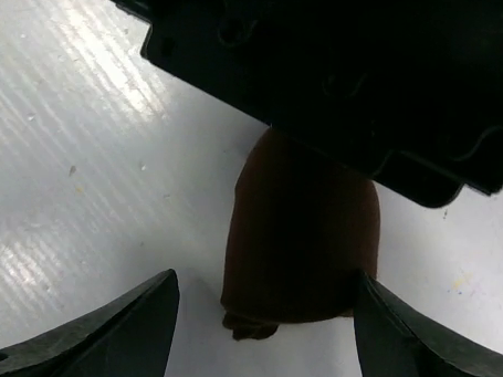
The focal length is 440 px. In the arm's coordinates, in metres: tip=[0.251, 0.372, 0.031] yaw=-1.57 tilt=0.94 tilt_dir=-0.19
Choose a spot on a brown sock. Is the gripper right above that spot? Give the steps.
Brown sock: pixel (299, 232)
Spot straight below the gripper: (263, 283)
Error right in the image ~ 0.010 m
Error up in the image ~ 0.017 m
Image right, in the arm's axes = (cos(yaw), sin(yaw)) = (cos(-1.57), sin(-1.57)) = (0.001, -1.000)
Image up, in the arm's axes = (-sin(yaw), cos(yaw)) = (1.000, 0.001)
Move = error right * image right + error up * image up = 0.010 * (0.001, -1.000) + 0.017 * (1.000, 0.001) = (0.017, -0.010) m
Target = tip + move = (0.251, 0.372) + (0.017, -0.010) = (0.268, 0.362) m
Length of the move = sqrt(0.017**2 + (-0.010)**2) = 0.01972 m
Lined up (within 0.02 m)? 0.01972 < 0.02, so yes
